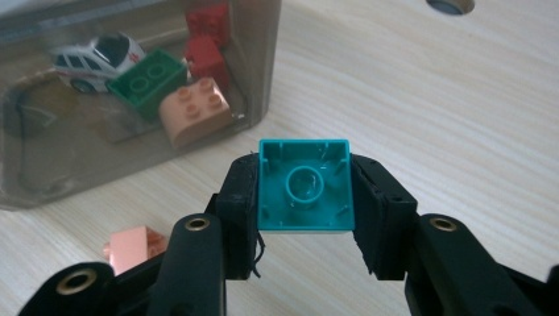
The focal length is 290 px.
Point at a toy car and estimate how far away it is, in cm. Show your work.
Pixel: (91, 62)
Edges: (59, 76), (143, 52)
Span in pixels = √((143 − 59)² + (76 − 52)²) = 87 px
True span ≈ 6.3 cm
Depth = focal length × true span ÷ span in pixels = 290 × 6.3 ÷ 87 = 21.0 cm
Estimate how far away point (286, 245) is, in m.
0.183
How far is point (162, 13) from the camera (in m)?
0.278
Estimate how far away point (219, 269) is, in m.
0.055
